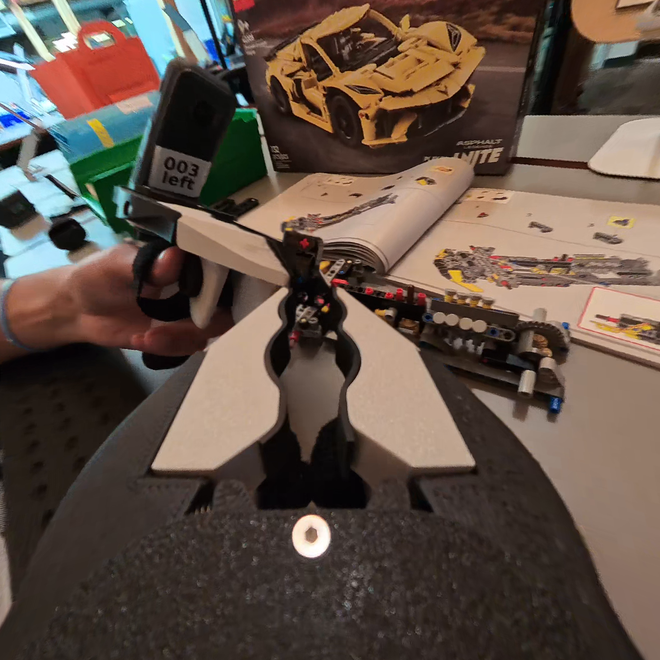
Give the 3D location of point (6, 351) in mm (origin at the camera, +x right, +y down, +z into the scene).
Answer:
(-282, 18, 257)

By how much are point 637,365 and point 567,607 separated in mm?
218

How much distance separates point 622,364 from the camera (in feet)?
0.664

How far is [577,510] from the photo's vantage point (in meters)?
0.157

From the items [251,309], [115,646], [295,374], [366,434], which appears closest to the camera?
[115,646]

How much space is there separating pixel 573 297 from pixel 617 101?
2929 millimetres

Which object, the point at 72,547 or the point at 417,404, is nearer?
the point at 72,547

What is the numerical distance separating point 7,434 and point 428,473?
315mm

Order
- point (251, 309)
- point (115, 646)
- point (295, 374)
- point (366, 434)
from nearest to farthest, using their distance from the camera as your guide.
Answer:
1. point (115, 646)
2. point (366, 434)
3. point (251, 309)
4. point (295, 374)

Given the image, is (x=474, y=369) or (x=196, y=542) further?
(x=474, y=369)

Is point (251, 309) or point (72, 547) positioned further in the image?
point (251, 309)

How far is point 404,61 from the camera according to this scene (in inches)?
14.16

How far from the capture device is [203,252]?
13.9 cm

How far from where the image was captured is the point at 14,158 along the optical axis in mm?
2253

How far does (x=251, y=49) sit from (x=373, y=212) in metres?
0.345

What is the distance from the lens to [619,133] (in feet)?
1.314

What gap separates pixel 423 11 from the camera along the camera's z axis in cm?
32.3

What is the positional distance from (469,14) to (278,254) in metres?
0.370

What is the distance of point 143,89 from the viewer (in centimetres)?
111.0

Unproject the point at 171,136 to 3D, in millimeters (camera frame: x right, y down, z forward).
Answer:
(-106, -129, 198)

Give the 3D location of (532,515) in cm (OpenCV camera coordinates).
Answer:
(3.6, 3.3, 5.8)

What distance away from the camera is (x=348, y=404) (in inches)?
3.07

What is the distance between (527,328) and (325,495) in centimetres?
16.3
